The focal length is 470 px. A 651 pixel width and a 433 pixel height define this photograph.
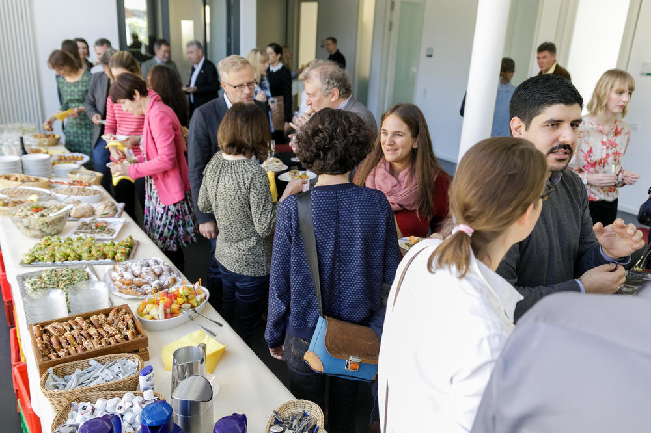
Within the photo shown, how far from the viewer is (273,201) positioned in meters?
2.42

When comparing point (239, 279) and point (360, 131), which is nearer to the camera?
point (360, 131)

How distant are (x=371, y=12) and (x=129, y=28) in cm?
482

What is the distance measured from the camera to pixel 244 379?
5.18 ft

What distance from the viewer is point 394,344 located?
1.09 m

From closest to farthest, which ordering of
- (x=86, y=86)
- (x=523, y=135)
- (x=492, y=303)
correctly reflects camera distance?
1. (x=492, y=303)
2. (x=523, y=135)
3. (x=86, y=86)

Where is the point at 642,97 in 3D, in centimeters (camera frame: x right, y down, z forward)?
(368, -139, 548)

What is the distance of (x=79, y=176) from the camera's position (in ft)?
11.6

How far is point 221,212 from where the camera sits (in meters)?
2.33

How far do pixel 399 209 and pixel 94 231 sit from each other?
5.61ft

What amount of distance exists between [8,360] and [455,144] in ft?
22.8

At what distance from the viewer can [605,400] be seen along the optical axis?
1.44ft

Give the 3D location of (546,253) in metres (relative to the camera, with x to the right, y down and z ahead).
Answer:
(0.68, 0.11, 1.45)

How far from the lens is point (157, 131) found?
2.83 metres

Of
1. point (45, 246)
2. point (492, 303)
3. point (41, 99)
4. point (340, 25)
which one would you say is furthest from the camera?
point (340, 25)

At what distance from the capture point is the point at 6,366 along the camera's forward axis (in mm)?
2680

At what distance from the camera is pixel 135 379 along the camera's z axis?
1406 mm

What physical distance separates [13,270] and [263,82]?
191 inches

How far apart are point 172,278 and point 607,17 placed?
652 cm

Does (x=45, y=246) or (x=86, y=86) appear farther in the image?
(x=86, y=86)

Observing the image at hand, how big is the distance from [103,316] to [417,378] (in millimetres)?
1259

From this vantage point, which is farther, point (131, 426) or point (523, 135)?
point (523, 135)

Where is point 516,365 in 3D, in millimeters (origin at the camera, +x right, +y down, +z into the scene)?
(200, 156, 493)
